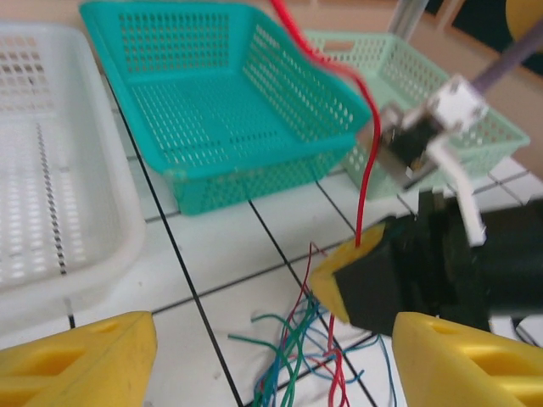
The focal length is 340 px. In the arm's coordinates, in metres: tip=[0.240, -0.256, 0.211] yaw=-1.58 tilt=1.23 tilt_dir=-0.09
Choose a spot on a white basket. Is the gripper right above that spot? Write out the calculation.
White basket: at (72, 225)
Where the gripper would land: below the picture
Offset right in the picture ≈ -0.158 m
Offset up in the picture ≈ 0.171 m
Picture right, in the arm's axes = (cos(yaw), sin(yaw)) = (cos(-1.58), sin(-1.58)) = (-0.009, -1.000)
Picture up, in the arm's axes = (-sin(yaw), cos(yaw)) = (1.000, -0.009)
Move = offset right · picture right + offset up · picture up = -0.158 · (-0.009, -1.000) + 0.171 · (1.000, -0.009) = (0.172, 0.156) m
Target = tip + move = (0.240, -0.256) + (0.172, 0.156) = (0.412, -0.100) m
Distance to move = √(0.172² + 0.156²) = 0.232 m
Lined up (within 0.02 m)? 0.232 ≥ 0.02, so no
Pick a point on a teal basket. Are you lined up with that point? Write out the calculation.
Teal basket: at (232, 116)
Where the gripper would land: below the picture
Offset right in the picture ≈ -0.020 m
Offset up in the picture ≈ 0.401 m
Picture right, in the arm's axes = (cos(yaw), sin(yaw)) = (cos(-1.58), sin(-1.58)) = (-0.009, -1.000)
Picture up, in the arm's axes = (-sin(yaw), cos(yaw)) = (1.000, -0.009)
Move = offset right · picture right + offset up · picture up = -0.020 · (-0.009, -1.000) + 0.401 · (1.000, -0.009) = (0.401, 0.016) m
Target = tip + move = (0.240, -0.256) + (0.401, 0.016) = (0.641, -0.240) m
Distance to move = √(0.401² + 0.016²) = 0.401 m
Lined up (within 0.02 m)? 0.401 ≥ 0.02, so no
